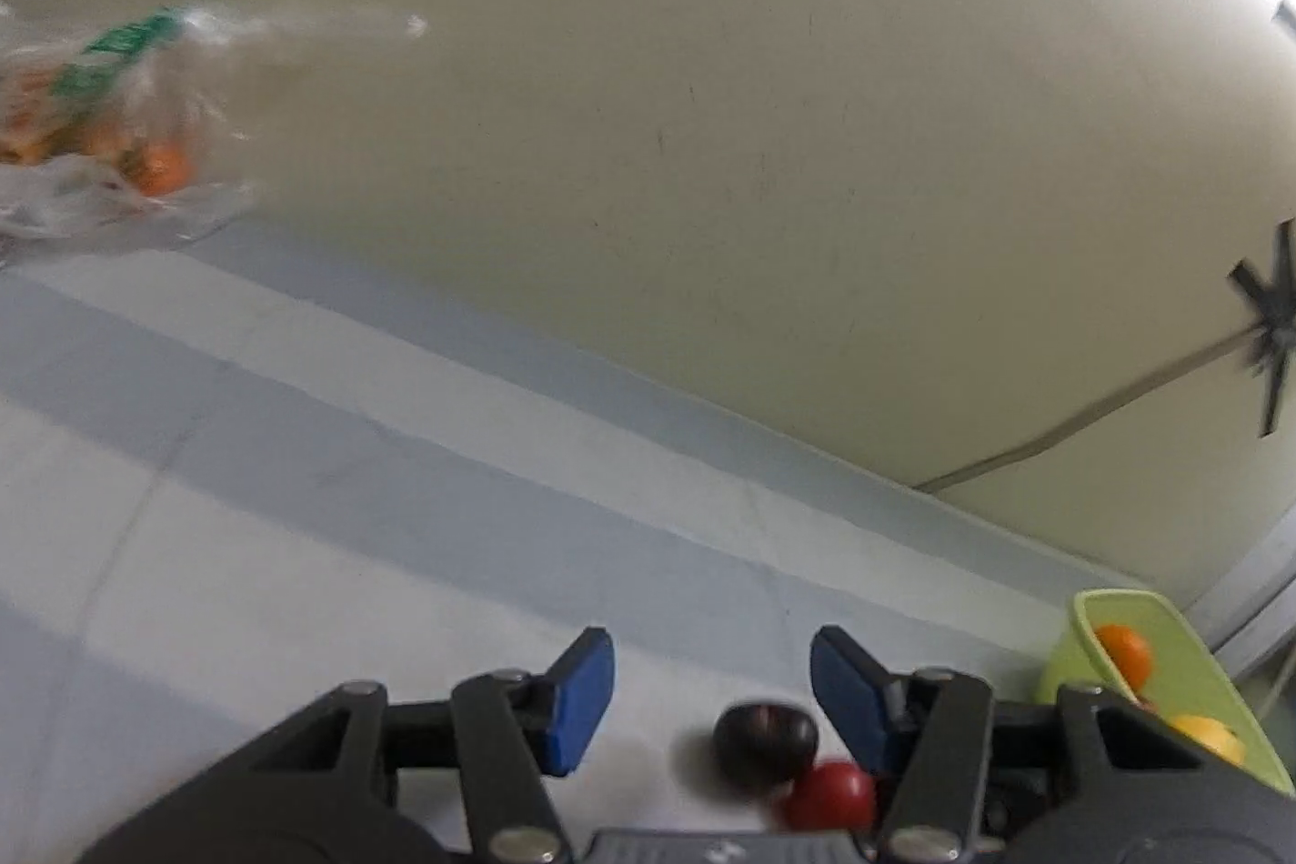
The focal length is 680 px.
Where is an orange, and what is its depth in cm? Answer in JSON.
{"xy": [1129, 650], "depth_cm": 28.4}
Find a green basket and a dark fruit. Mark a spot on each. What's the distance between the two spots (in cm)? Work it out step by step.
Green basket: pixel (1190, 684), depth ~ 33.5 cm
Dark fruit: pixel (765, 745), depth ~ 17.4 cm
Offset in the image plane ~ 27.8 cm
Depth offset = 33.5 - 17.4 = 16.1 cm
Straight-line distance = sqrt(offset in the image plane**2 + depth offset**2) = sqrt(27.8**2 + 16.1**2) = 32.1 cm
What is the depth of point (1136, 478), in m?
0.455
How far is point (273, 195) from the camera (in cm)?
25.3
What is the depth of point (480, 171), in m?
0.270
